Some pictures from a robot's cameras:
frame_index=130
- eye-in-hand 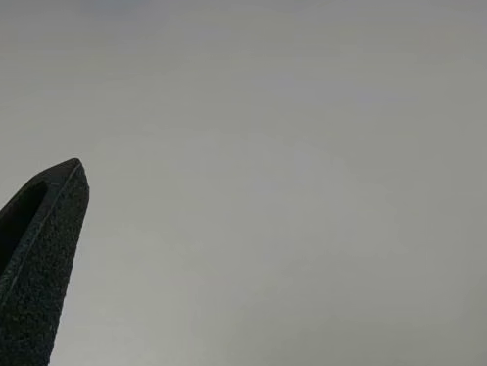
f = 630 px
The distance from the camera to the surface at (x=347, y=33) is 403 mm.
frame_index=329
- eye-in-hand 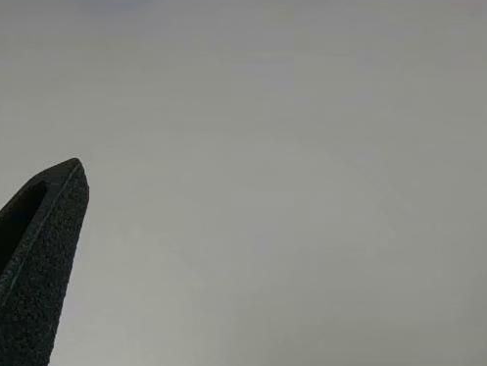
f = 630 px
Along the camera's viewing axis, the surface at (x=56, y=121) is 360 mm out.
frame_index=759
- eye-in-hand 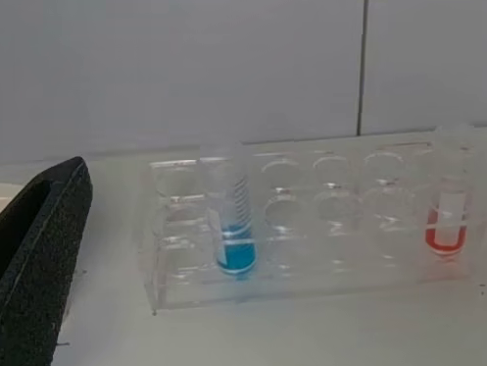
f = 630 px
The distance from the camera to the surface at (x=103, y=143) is 576 mm.
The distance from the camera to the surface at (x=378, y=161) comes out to 528 mm.
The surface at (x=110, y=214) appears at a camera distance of 557 mm.
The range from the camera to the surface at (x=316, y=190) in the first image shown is 299 mm.
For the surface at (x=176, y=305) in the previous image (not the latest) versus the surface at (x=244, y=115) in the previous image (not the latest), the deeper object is the surface at (x=244, y=115) in the previous image (not the latest).
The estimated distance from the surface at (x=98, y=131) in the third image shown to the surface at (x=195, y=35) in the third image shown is 132 mm.
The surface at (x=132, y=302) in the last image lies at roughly 481 mm from the camera.
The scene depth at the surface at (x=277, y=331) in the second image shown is 242 mm.
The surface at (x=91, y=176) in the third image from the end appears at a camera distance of 320 mm.
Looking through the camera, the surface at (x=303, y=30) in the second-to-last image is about 412 mm away.
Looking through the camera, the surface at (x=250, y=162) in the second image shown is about 318 mm away.
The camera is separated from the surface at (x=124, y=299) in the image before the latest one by 261 mm.
